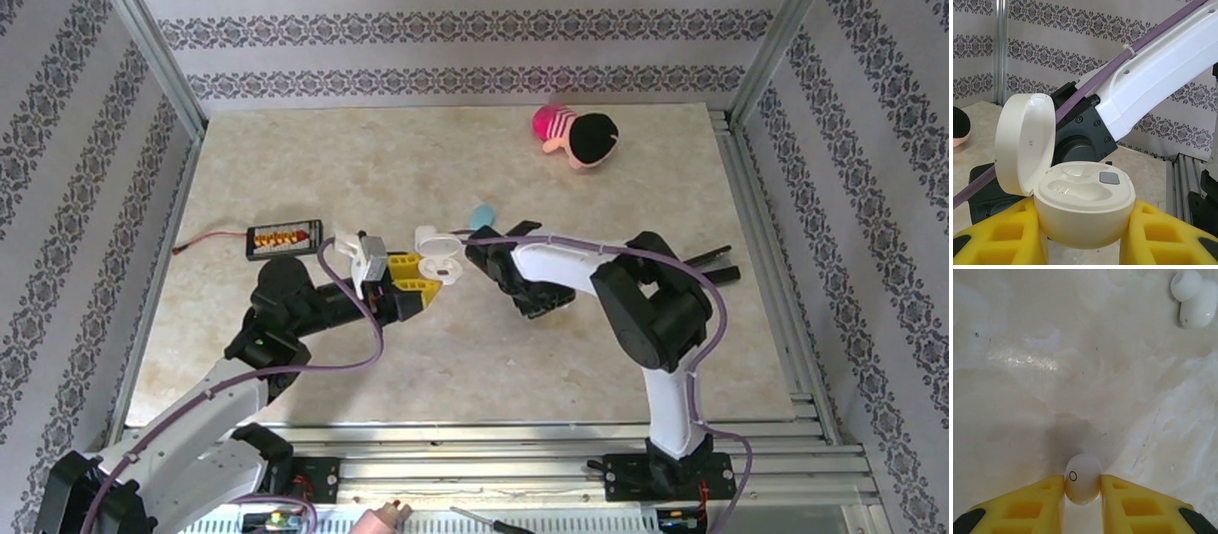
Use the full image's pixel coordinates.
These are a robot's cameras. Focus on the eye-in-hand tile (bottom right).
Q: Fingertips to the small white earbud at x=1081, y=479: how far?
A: Looks like 0.8 cm.
